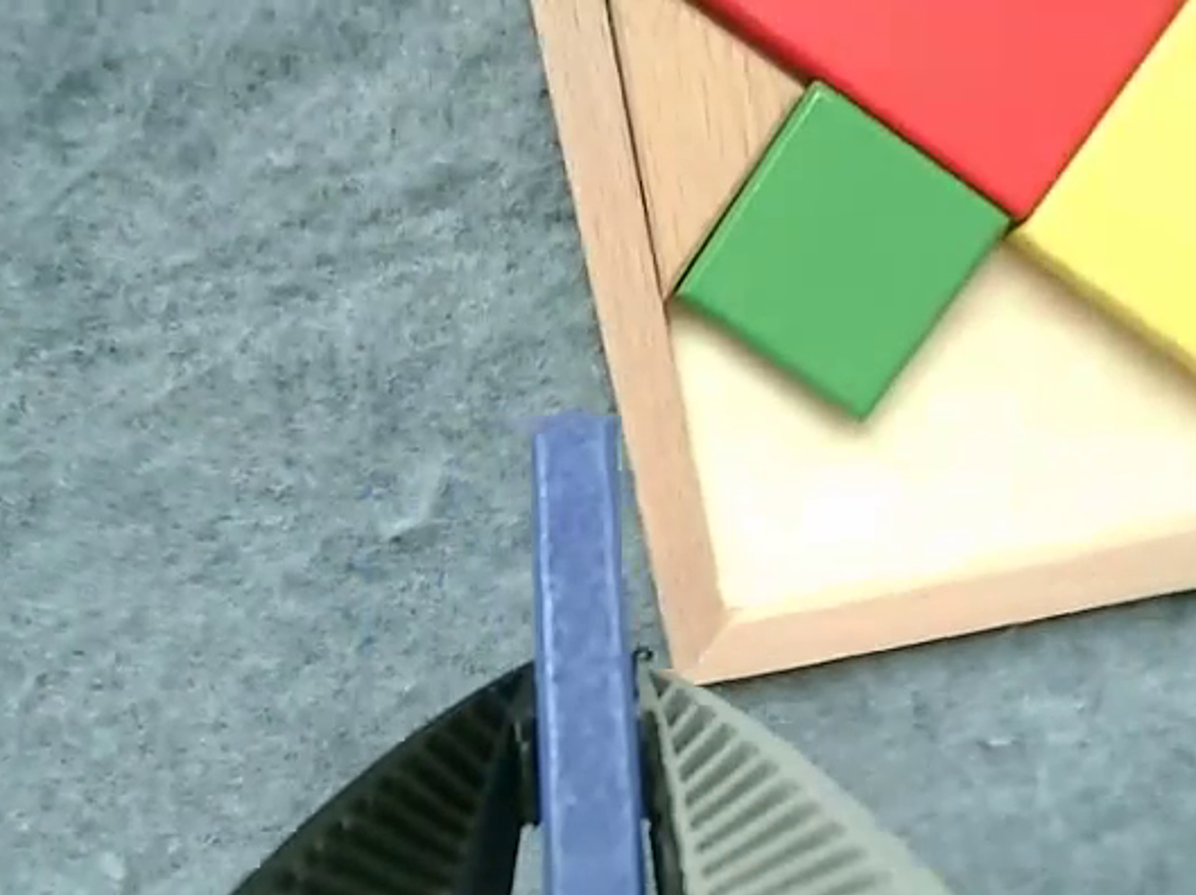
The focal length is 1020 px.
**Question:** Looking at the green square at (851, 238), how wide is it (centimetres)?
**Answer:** 3.4 centimetres

